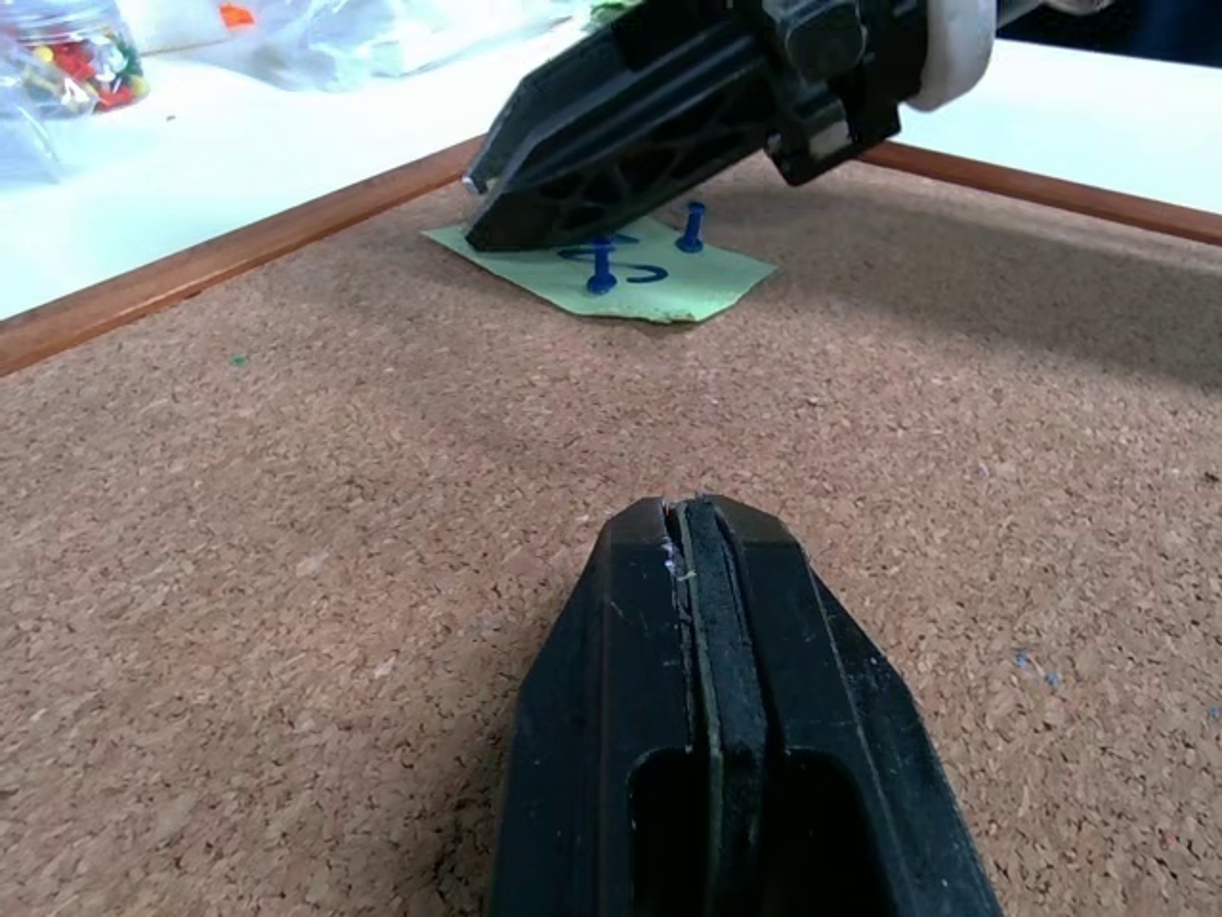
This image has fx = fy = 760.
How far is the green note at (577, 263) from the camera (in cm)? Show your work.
Physical size ≈ 7.8 cm
Opposite edges: (459, 253), (760, 279)
Apparent size = √((760 - 459)² + (279 - 253)²) = 302 px
Distance from the camera = focal length · physical size / apparent size = 760 · 7.8 / 302 = 19.6 cm
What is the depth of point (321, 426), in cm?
14.4
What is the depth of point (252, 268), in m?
0.193
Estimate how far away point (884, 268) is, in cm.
19.6
